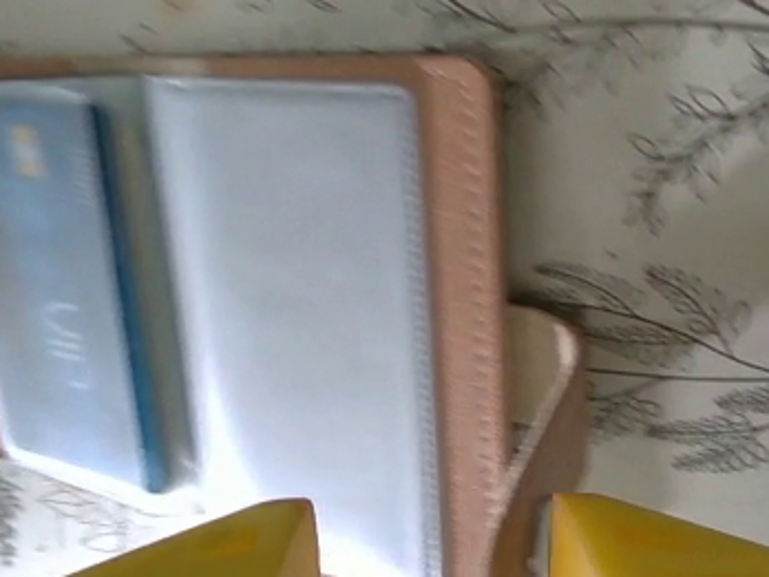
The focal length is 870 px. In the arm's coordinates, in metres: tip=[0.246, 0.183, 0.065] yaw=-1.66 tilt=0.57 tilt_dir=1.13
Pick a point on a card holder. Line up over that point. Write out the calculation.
Card holder: at (288, 321)
Going straight down, the gripper lands at: (603, 358)
Gap right in the image ≈ -0.053 m
Gap up in the image ≈ 0.001 m
Image right, in the arm's axes = (cos(yaw), sin(yaw)) = (cos(-1.66), sin(-1.66)) = (-0.089, -0.996)
Image up, in the arm's axes = (-sin(yaw), cos(yaw)) = (0.996, -0.089)
Move = gap right * image right + gap up * image up = -0.053 * (-0.089, -0.996) + 0.001 * (0.996, -0.089) = (0.006, 0.053) m
Goal = tip + move = (0.246, 0.183) + (0.006, 0.053) = (0.252, 0.236) m
Length of the move = sqrt(0.006^2 + 0.053^2) = 0.053 m
Lined up to begin with (within 0.02 m)? 0.053 >= 0.02, so no
